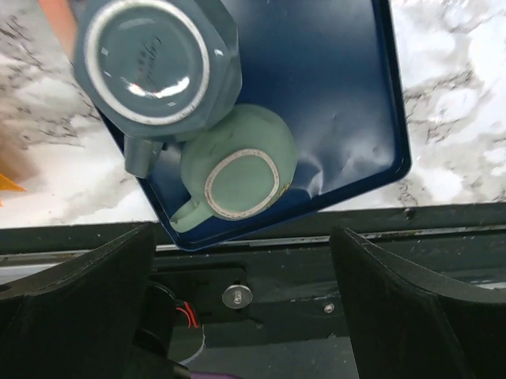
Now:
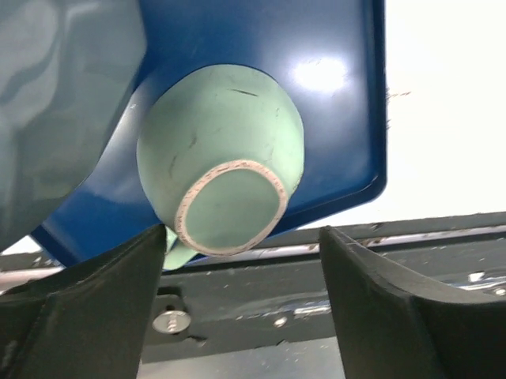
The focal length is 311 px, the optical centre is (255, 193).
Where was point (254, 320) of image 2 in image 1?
[306, 305]
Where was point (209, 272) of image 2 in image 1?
[269, 251]
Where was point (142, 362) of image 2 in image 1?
[205, 346]
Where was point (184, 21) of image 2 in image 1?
[266, 52]
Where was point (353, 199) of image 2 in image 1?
[385, 180]
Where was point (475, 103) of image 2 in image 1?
[473, 103]
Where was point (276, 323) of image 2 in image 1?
[325, 308]
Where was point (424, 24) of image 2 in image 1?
[423, 48]
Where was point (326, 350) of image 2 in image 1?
hidden
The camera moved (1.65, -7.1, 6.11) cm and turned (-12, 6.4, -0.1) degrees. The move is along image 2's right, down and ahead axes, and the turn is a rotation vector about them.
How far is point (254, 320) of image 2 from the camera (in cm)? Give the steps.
Match in image 1: (306, 305)
Lens distortion: small
Corrected for the turn = (306, 305) rotated by (12, -6.4, 0.1) degrees = (269, 235)
Parallax in y = 235 − 320 = -85 px
Pixels from centre = 235 − 193 = 42 px
Depth = (focal length × move down − pixels from centre × move ahead) / parallax = (311 × (-7.1) − 42 × 6.11) / (-85) = (-2208.1 − 256.62) / (-85) = -2464.72 / (-85) = 29.0 cm
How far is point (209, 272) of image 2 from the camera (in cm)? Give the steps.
Match in image 1: (269, 251)
Lens distortion: small
Corrected for the turn = (269, 251) rotated by (12, -6.4, 0.1) degrees = (234, 185)
Parallax in y = 185 − 272 = -87 px
Pixels from centre = 185 − 193 = -8 px
Depth = (focal length × move down − pixels from centre × move ahead) / parallax = (311 × (-7.1) − (-8) × 6.11) / (-87) = (-2208.1 − (-48.88)) / (-87) = -2159.22 / (-87) = 24.8 cm
